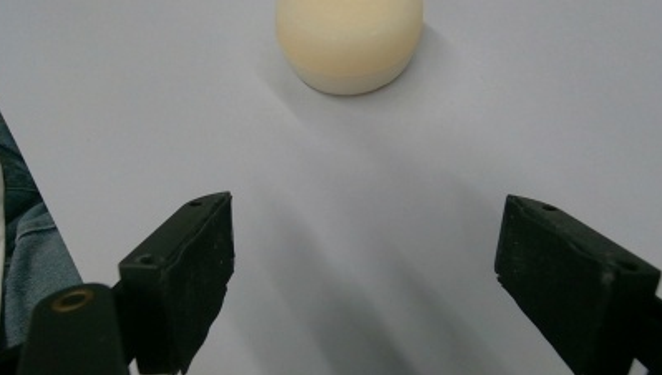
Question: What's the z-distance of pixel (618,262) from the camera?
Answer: 0.063 m

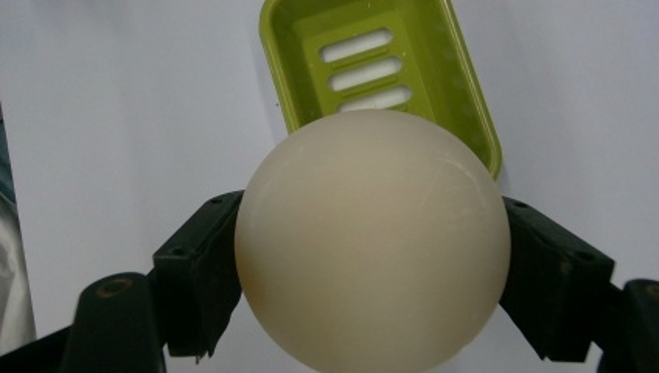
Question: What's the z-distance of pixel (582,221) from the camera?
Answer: 0.183 m

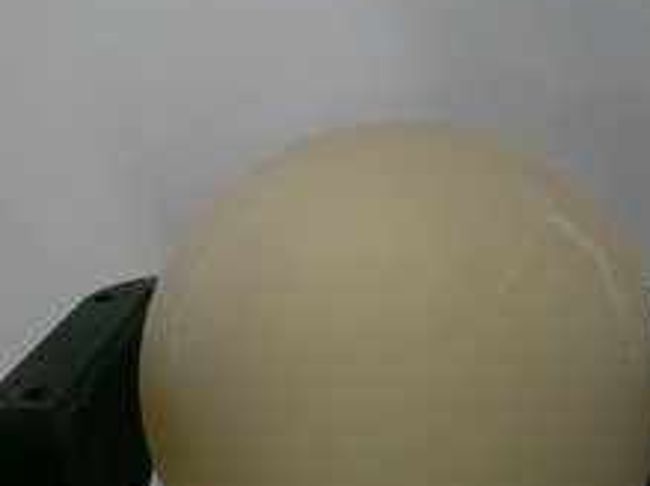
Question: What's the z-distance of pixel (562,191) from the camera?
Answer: 0.073 m

